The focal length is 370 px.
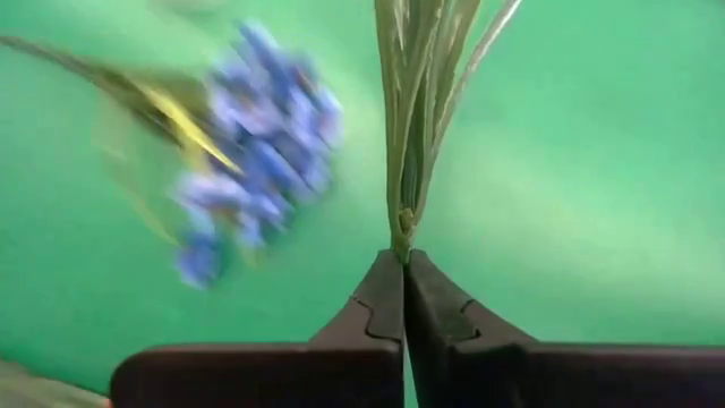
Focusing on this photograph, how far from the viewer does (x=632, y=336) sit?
0.197 m

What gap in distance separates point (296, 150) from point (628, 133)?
18.9cm

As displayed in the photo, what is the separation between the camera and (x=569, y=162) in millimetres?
210

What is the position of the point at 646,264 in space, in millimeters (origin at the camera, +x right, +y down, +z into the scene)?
(154, 32, 199)

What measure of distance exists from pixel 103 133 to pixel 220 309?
5.85 inches

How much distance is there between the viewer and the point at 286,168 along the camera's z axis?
20.4cm

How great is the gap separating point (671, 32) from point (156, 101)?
312 mm

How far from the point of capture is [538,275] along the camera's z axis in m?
0.207

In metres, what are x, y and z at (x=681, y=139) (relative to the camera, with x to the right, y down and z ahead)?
(0.176, -0.037, 0.202)

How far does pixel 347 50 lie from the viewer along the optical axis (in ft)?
0.768

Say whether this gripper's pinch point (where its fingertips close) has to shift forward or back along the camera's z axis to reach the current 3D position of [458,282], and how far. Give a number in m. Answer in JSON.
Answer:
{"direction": "forward", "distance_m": 0.103}

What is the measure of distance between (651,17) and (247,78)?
23.6 cm

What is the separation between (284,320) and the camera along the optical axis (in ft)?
0.733

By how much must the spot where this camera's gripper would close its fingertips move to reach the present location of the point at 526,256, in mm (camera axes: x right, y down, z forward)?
(80, 10, 100)

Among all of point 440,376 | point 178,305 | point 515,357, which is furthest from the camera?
point 178,305

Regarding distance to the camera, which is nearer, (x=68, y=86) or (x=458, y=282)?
(x=458, y=282)

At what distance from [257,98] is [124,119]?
0.114 m

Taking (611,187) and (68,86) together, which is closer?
(611,187)

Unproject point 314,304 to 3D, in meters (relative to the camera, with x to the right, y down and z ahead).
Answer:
(-0.032, 0.059, 0.222)

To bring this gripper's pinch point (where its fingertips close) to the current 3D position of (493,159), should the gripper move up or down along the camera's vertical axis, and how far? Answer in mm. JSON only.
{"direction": "up", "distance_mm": 46}

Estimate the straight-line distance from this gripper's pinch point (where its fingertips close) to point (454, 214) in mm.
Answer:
115

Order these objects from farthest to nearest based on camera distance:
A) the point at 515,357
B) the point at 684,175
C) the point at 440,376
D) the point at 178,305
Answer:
the point at 178,305, the point at 684,175, the point at 440,376, the point at 515,357

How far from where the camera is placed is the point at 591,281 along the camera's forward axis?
0.665ft

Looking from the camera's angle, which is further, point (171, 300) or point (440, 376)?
point (171, 300)

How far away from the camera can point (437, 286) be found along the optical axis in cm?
8.1

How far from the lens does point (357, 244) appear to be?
0.222 metres

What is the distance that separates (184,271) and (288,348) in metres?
0.223
